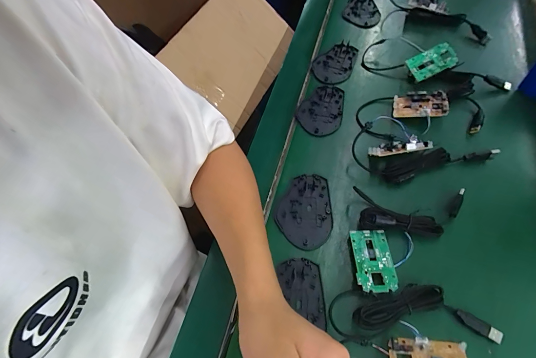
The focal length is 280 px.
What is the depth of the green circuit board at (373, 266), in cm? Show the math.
Opposite edges: (368, 230), (379, 293)
Physical size ≈ 7.7 cm
Size in pixels = √((379 − 368)² + (293 − 230)²) = 64 px
Depth = focal length × physical size ÷ size in pixels = 280 × 7.7 ÷ 64 = 33.7 cm
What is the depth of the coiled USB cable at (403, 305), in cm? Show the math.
Opposite edges: (337, 333), (497, 328)
Physical size ≈ 17.5 cm
Size in pixels = √((497 − 337)² + (333 − 328)²) = 160 px
Depth = focal length × physical size ÷ size in pixels = 280 × 17.5 ÷ 160 = 30.6 cm
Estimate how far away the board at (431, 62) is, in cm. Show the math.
Opposite edges: (408, 75), (456, 53)
Physical size ≈ 8.8 cm
Size in pixels = √((456 − 408)² + (75 − 53)²) = 53 px
Depth = focal length × physical size ÷ size in pixels = 280 × 8.8 ÷ 53 = 46.5 cm
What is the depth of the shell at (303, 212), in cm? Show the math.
Opposite edges: (304, 174), (304, 250)
Physical size ≈ 10.4 cm
Size in pixels = 250 − 174 = 76 px
Depth = focal length × physical size ÷ size in pixels = 280 × 10.4 ÷ 76 = 38.3 cm
